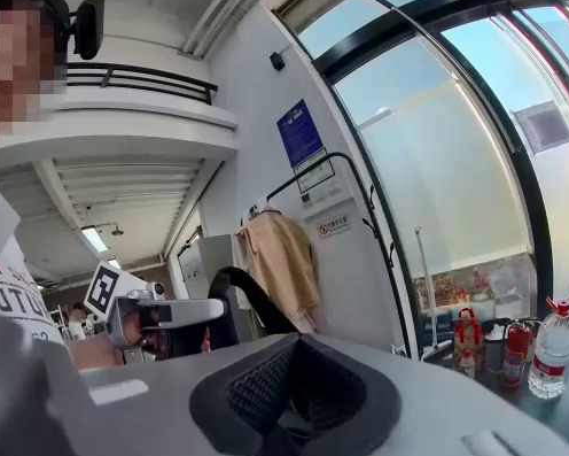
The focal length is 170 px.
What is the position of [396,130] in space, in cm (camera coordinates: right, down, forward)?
(80.3, -75.6, 106.8)

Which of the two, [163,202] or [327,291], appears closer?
[327,291]

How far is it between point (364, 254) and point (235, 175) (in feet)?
5.116

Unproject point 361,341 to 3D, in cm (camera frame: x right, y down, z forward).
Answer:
(55.8, 83.0, 102.5)

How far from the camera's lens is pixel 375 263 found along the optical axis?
3.131 feet

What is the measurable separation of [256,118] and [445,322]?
2558 mm

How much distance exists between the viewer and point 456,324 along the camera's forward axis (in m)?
0.707

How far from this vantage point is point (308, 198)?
4.031ft

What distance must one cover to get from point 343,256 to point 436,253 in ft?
2.238

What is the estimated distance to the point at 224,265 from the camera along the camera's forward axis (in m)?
1.837

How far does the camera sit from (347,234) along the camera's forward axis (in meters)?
1.085

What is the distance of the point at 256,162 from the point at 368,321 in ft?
5.366

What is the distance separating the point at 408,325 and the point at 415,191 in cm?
95.1

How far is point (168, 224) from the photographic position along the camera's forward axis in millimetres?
3671

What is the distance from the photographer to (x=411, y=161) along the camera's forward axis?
1.025 meters

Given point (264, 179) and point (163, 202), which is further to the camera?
point (163, 202)

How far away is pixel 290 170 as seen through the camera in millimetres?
1328

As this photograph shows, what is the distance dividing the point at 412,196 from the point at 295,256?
3.101 ft

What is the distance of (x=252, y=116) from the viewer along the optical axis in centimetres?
162.3

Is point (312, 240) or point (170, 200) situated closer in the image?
point (312, 240)

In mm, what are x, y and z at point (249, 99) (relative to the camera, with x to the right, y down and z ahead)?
(-391, -1357, 1652)

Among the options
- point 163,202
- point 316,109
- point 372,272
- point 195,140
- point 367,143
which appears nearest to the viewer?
point 372,272

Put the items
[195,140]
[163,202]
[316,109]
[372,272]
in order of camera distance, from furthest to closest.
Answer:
[163,202]
[195,140]
[316,109]
[372,272]
